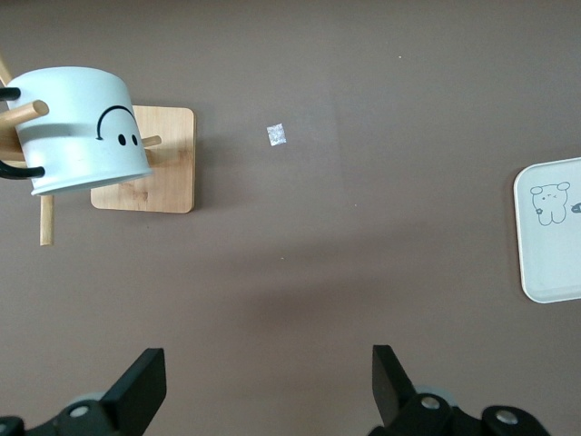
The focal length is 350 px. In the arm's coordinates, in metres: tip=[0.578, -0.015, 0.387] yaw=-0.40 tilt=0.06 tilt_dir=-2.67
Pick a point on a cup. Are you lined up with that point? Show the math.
Cup: at (85, 145)
Spot straight below the gripper: (296, 227)
Offset right in the picture: about -0.151 m
Offset up in the picture: about 0.108 m
Picture right, in the arm's axes = (cos(yaw), sin(yaw)) = (cos(-0.40), sin(-0.40)) = (0.921, -0.389)
Picture up, in the arm's axes = (-sin(yaw), cos(yaw)) = (0.389, 0.921)
Move = offset right * picture right + offset up * picture up = -0.151 * (0.921, -0.389) + 0.108 * (0.389, 0.921) = (-0.097, 0.158) m
Goal = tip + move = (0.578, -0.015) + (-0.097, 0.158) = (0.481, 0.143) m
Length of the move = sqrt((-0.097)^2 + 0.158^2) = 0.185 m
Lined up (within 0.02 m)? 0.185 >= 0.02, so no
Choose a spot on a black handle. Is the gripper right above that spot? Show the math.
Black handle: at (21, 172)
Spot straight below the gripper: (296, 227)
Offset right in the picture: about -0.188 m
Offset up in the picture: about 0.089 m
Picture right, in the arm's axes = (cos(yaw), sin(yaw)) = (cos(-0.40), sin(-0.40)) = (0.921, -0.389)
Picture up, in the arm's axes = (-sin(yaw), cos(yaw)) = (0.389, 0.921)
Move = offset right * picture right + offset up * picture up = -0.188 * (0.921, -0.389) + 0.089 * (0.389, 0.921) = (-0.139, 0.155) m
Goal = tip + move = (0.578, -0.015) + (-0.139, 0.155) = (0.439, 0.140) m
Length of the move = sqrt((-0.139)^2 + 0.155^2) = 0.208 m
Lined up (within 0.02 m)? 0.208 >= 0.02, so no
